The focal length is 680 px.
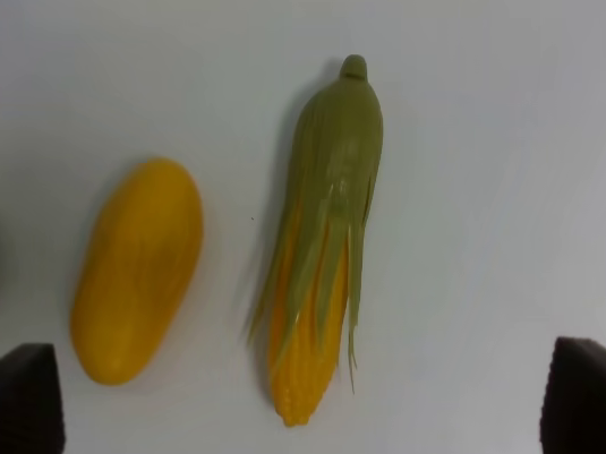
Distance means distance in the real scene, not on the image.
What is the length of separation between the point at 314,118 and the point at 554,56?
0.15m

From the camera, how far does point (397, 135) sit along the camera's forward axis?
1.297 feet

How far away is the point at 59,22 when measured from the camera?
0.41 meters

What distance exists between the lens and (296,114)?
397 millimetres

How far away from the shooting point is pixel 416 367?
369mm

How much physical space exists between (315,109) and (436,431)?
0.18 m

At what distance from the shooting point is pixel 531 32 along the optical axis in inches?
15.95

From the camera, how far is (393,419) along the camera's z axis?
0.36 metres

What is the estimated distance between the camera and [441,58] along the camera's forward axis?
1.326ft

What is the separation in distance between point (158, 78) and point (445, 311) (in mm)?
214

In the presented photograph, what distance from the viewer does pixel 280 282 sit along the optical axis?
0.35 meters

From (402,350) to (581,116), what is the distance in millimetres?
168

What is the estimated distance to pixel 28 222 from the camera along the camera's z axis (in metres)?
0.39

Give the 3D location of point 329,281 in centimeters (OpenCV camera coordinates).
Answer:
(1.3, 2.7, 33.9)

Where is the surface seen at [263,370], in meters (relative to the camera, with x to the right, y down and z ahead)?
(-0.022, 0.078, 0.372)

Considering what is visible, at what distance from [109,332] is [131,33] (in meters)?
0.19

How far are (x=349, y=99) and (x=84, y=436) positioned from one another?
231 millimetres

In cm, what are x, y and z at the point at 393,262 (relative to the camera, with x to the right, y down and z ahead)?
(5.0, 2.0, 38.1)
